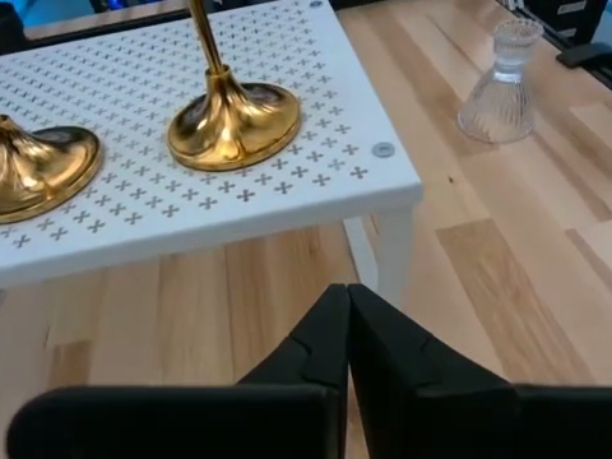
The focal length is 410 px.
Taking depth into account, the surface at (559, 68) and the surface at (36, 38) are 76.9 cm apart.
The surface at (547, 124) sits 42.2 cm from the camera.
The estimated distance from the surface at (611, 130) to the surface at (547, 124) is 5.7 cm.
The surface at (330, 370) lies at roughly 6.2 cm from the camera.
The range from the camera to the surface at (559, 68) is 49.0 cm.
